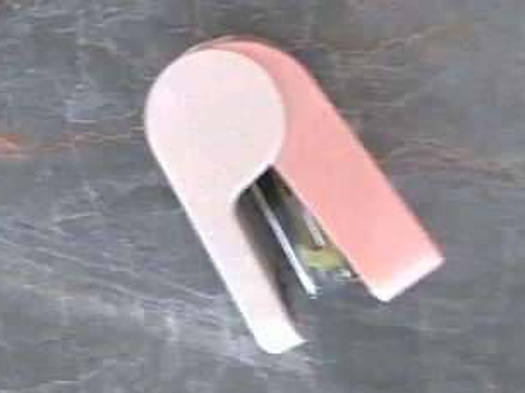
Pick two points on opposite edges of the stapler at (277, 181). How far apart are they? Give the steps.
Real size ≈ 3.5 cm
Opposite edges: (195, 227), (357, 137)
Apparent size = √((357 - 195)² + (227 - 137)²) = 185 px
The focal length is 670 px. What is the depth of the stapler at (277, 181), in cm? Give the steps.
Distance from the camera = focal length · real size / apparent size = 670 · 3.5 / 185 = 12.7 cm
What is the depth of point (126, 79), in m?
0.148
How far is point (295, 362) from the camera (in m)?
0.168
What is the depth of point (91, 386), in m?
0.174
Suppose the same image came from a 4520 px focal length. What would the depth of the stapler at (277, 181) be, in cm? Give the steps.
Distance from the camera = focal length · real size / apparent size = 4520 · 3.5 / 185 = 85.5 cm
